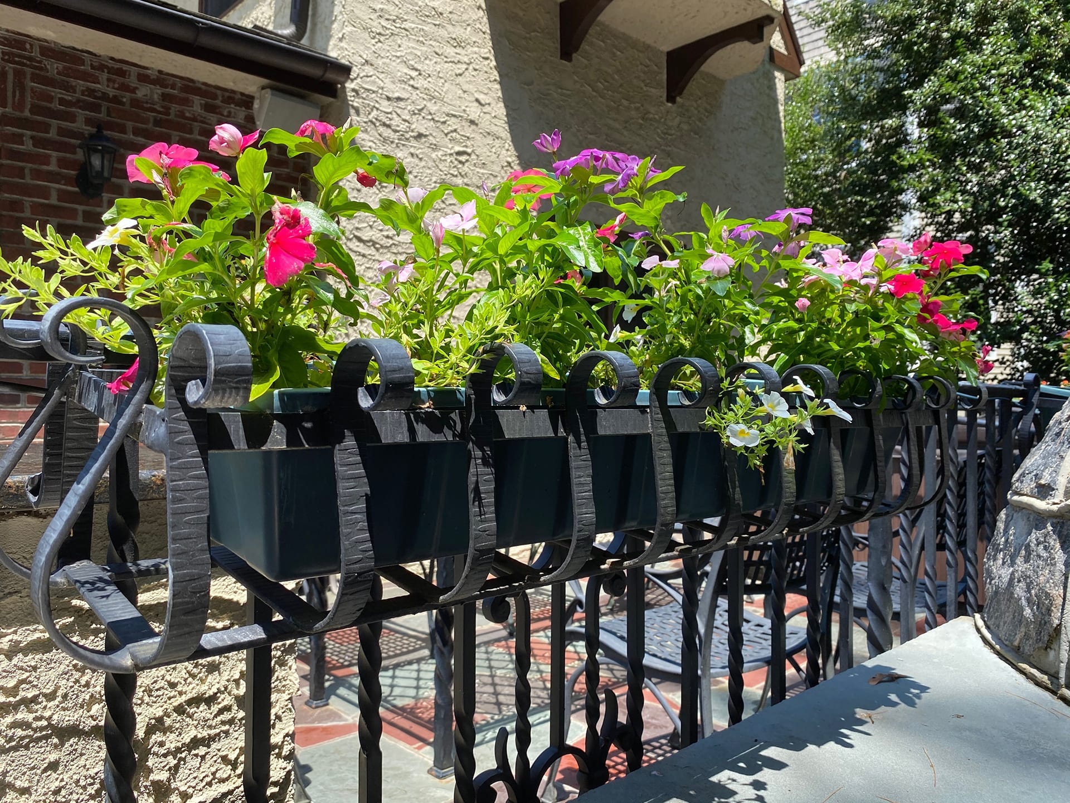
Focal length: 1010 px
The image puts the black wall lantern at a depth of 13.1 ft.
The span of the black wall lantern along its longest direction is 0.9 ft.
